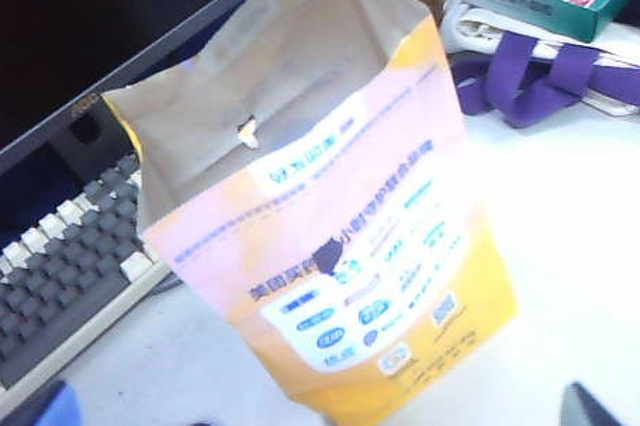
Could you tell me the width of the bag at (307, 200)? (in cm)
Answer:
Best guess: 14.7 centimeters.
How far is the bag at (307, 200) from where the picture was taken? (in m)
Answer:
I'd estimate 0.269 meters.
